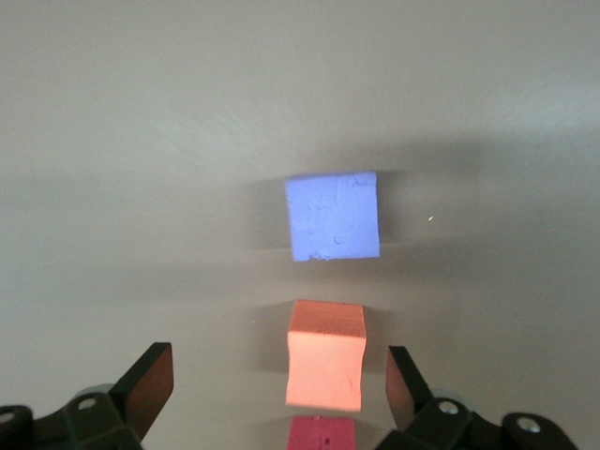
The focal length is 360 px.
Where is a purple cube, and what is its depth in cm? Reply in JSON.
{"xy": [333, 217], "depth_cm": 24.7}
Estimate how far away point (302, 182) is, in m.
0.243
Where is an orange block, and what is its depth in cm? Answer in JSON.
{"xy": [325, 367], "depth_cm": 27.4}
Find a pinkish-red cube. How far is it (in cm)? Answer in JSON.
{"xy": [322, 434], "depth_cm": 33.1}
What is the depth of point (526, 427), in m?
0.094
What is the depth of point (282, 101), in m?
0.290
